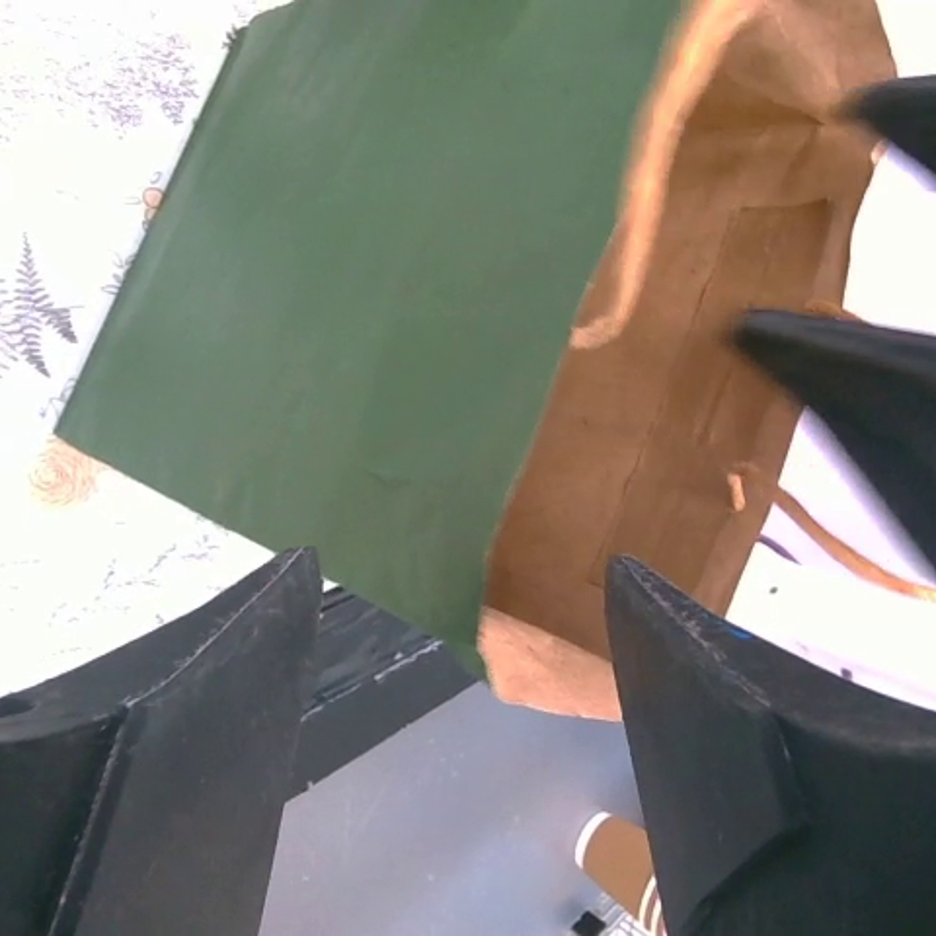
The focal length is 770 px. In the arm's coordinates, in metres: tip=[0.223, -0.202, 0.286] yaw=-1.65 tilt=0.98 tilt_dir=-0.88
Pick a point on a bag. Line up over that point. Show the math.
Bag: at (332, 361)
Spot straight below the gripper: (9, 407)
Error right in the image ≈ 0.027 m
Error up in the image ≈ 0.031 m
Image right, in the arm's axes = (cos(yaw), sin(yaw)) = (cos(-1.65), sin(-1.65)) = (-0.079, -0.997)
Image up, in the arm's axes = (-sin(yaw), cos(yaw)) = (0.997, -0.079)
Move = error right · image right + error up · image up = 0.027 · (-0.079, -0.997) + 0.031 · (0.997, -0.079) = (0.029, -0.029) m
Goal = tip + move = (0.223, -0.202) + (0.029, -0.029) = (0.252, -0.231) m
Distance to move = √(0.029² + (-0.029)²) = 0.041 m
Already lined up (within 0.02 m)? 0.041 ≥ 0.02, so no
